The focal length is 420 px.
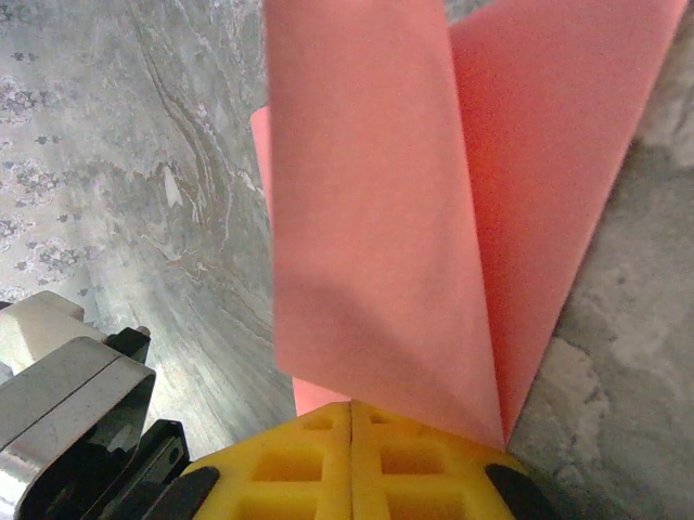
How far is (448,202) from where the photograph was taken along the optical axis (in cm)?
6.0

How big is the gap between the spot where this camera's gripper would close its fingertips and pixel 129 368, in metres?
0.061

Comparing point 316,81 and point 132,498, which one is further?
point 132,498

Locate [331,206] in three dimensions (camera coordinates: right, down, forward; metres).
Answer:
(-0.003, -0.009, 0.072)

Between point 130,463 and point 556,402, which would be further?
point 130,463

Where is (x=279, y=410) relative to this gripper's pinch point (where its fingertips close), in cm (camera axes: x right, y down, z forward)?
(-2.4, 1.5, 4.8)

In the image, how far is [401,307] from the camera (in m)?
0.068

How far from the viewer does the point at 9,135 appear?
59.4 centimetres

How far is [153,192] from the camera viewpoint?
206 millimetres

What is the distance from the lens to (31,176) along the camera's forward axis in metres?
0.610

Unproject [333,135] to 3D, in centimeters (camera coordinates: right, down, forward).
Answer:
(-0.2, -2.0, 6.8)

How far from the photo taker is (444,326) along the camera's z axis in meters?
0.065

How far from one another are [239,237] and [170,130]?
0.203 feet

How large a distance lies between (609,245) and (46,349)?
12.8 cm

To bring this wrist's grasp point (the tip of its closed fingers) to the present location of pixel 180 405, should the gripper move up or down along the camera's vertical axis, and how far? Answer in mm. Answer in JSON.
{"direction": "down", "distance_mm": 63}

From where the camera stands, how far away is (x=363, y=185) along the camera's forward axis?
0.068 metres

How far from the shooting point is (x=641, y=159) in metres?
0.043

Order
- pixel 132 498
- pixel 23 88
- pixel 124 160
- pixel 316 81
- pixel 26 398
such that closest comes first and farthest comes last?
pixel 316 81 < pixel 26 398 < pixel 132 498 < pixel 124 160 < pixel 23 88

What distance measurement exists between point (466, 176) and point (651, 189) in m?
0.021

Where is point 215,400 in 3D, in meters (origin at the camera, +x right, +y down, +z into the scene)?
(-0.065, 0.068, 0.205)

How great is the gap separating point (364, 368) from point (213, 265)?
10.0 centimetres

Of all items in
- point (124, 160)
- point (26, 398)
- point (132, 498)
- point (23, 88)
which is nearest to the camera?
point (26, 398)

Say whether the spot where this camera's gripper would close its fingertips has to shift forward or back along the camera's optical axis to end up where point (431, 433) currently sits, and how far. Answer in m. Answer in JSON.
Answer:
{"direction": "back", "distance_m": 0.020}

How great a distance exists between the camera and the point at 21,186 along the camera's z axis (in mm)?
602

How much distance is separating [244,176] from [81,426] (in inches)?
2.85

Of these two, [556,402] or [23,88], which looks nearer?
[556,402]

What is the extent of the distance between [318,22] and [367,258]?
0.038 meters
